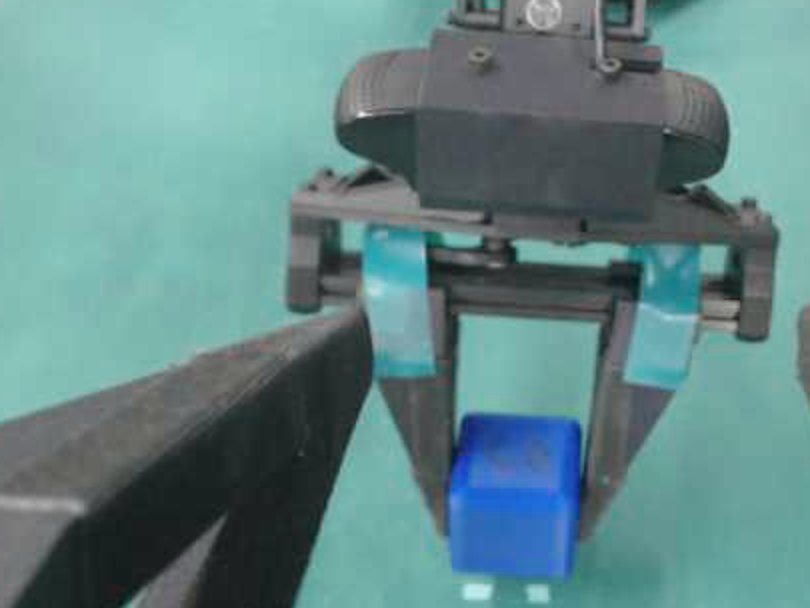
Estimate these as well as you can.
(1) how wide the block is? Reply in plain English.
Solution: 36 millimeters
